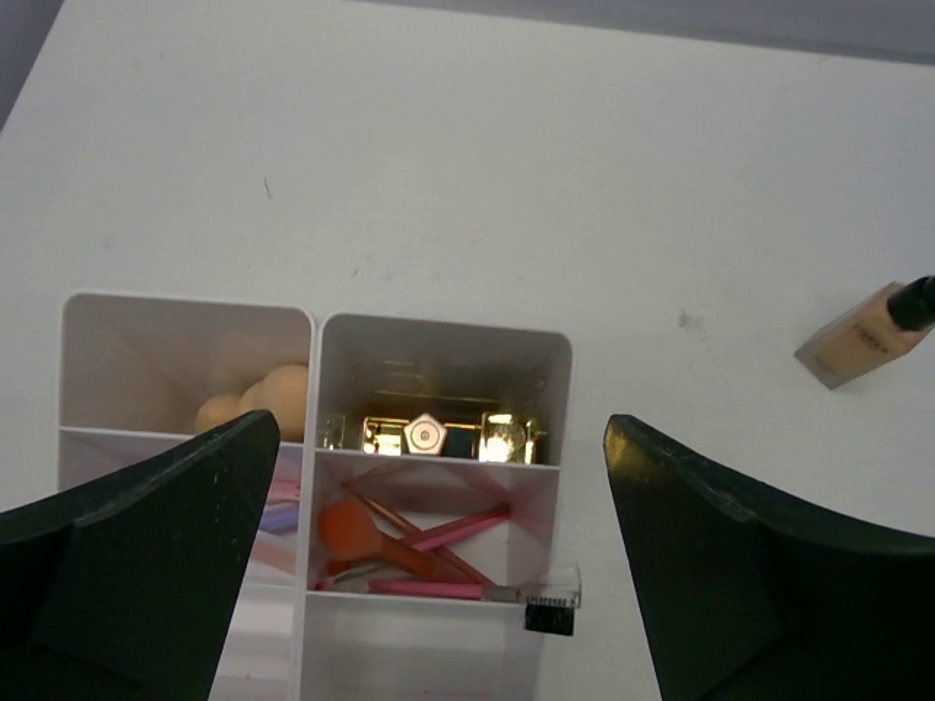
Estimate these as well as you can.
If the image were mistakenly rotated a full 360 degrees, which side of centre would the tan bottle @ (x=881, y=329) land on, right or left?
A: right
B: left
A
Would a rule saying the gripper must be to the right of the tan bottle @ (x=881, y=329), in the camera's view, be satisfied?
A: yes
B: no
B
